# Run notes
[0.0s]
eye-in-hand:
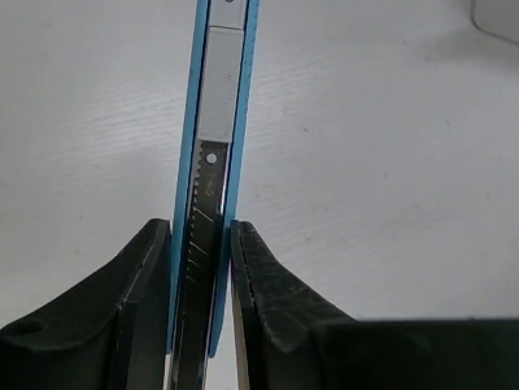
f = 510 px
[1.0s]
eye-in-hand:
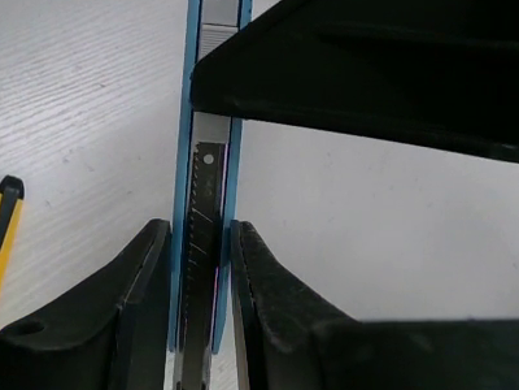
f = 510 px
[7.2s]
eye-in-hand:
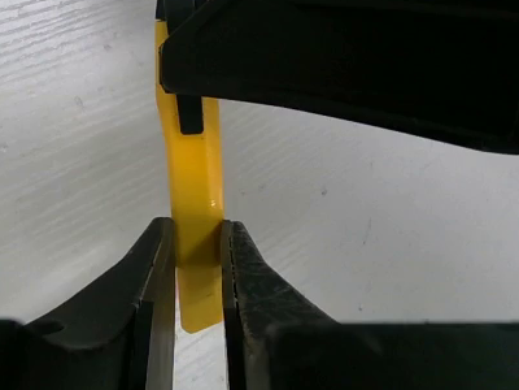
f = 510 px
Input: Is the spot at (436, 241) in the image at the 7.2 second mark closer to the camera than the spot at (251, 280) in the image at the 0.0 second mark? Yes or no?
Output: no
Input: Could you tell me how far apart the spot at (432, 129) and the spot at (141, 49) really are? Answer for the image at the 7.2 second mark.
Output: around 14.1 cm
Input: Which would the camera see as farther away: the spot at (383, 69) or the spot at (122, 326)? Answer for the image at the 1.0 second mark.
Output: the spot at (383, 69)
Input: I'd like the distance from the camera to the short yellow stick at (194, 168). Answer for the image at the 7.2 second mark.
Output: around 14.0 cm
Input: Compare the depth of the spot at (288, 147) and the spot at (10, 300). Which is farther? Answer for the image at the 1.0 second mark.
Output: the spot at (288, 147)
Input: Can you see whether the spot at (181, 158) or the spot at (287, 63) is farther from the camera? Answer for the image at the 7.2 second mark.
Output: the spot at (181, 158)
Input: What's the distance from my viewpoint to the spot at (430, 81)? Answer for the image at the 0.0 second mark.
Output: around 33.5 cm
